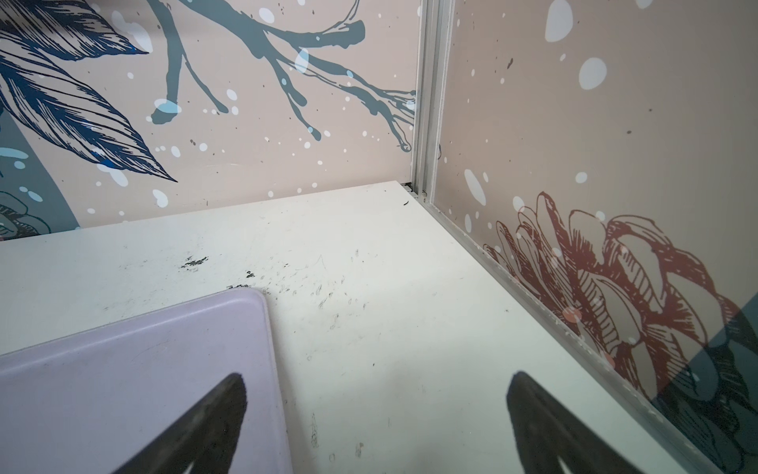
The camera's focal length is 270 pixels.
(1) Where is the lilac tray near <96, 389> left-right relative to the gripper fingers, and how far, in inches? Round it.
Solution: left by 8
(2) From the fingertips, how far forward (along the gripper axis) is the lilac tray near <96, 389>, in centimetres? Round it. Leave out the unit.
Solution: 7
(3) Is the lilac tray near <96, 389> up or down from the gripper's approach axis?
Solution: down
